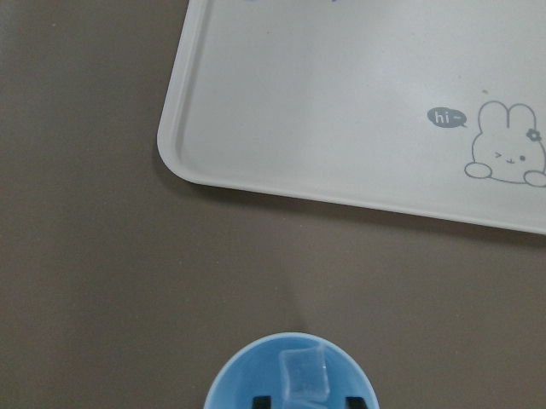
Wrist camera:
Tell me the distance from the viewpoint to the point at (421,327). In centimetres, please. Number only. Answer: 25.4
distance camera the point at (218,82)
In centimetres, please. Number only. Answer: 29.7
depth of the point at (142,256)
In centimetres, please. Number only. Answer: 26.6
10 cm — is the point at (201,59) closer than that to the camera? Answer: No
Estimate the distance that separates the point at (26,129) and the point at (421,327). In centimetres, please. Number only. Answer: 31.0
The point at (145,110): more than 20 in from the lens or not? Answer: No
